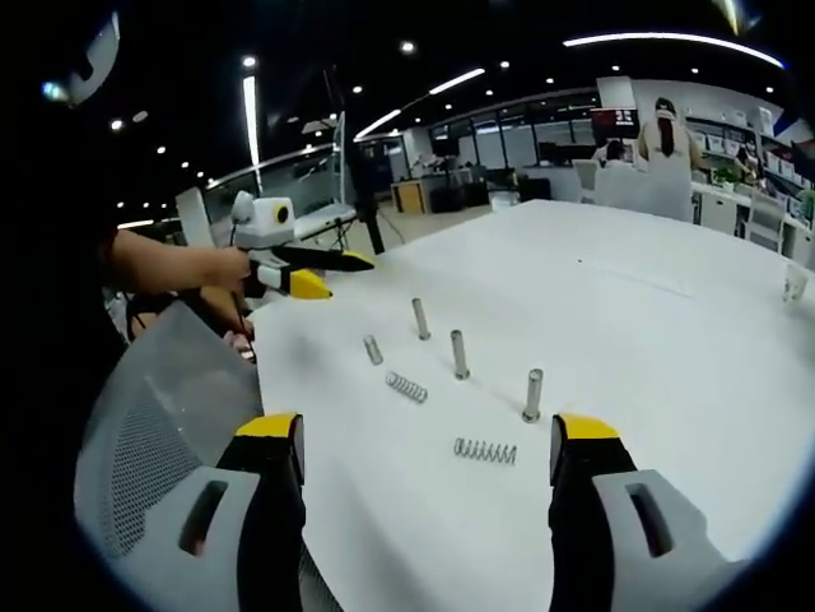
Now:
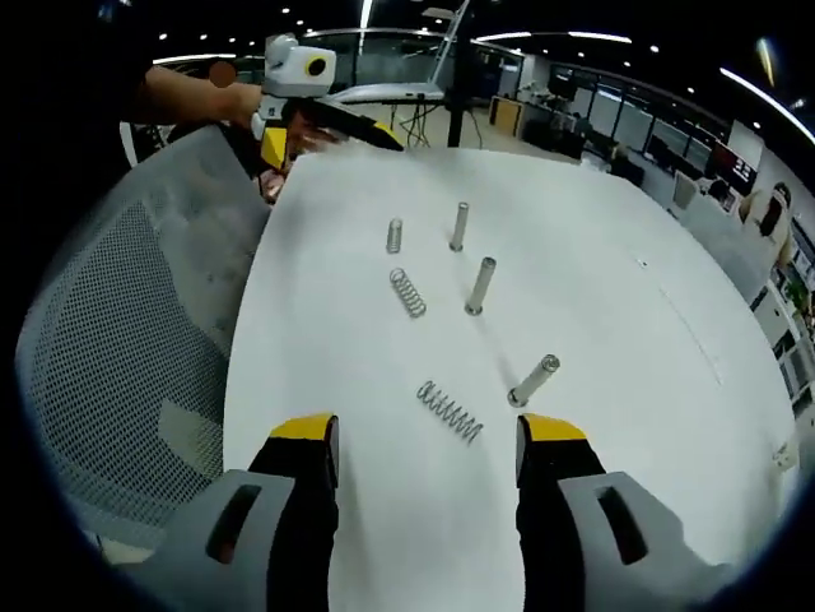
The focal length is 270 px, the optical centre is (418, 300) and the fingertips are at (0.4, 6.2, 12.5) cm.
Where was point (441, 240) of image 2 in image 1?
[411, 336]
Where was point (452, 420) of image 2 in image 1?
[490, 456]
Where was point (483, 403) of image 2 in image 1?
[507, 432]
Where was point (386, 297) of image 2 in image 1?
[390, 398]
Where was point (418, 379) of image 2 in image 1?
[449, 442]
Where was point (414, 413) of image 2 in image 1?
[458, 466]
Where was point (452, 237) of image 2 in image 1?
[419, 330]
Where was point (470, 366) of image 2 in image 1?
[482, 413]
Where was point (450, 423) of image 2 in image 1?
[490, 459]
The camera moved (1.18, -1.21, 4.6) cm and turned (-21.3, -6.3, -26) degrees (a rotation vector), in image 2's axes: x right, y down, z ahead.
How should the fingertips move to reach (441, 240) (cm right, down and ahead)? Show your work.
Same point in image 1: (411, 336)
Lens distortion: small
Corrected for the turn = (411, 336) rotated by (21.3, 6.3, 26) degrees = (448, 237)
Disparity in x = 448 - 441 = 7 px, too small to triangulate
Depth by eye: about 31.6 cm
Right of the camera: about 2.7 cm
Down from the camera: about -7.2 cm
Offset = (right, down, depth) - fingertips = (2.7, -7.2, 31.6) - (0.4, 6.2, 12.5) = (2.3, -13.4, 19.1) cm
Would the fingertips close on that exact spot? no
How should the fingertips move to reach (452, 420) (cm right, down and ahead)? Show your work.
Same point in image 1: (490, 456)
Lens distortion: too large to triangulate
Depth by eye: about 17.3 cm
Right of the camera: about 2.3 cm
Down from the camera: about 8.3 cm
Offset = (right, down, depth) - fingertips = (2.3, 8.3, 17.3) - (0.4, 6.2, 12.5) = (1.9, 2.1, 4.8) cm
Would the fingertips close on that exact spot? no
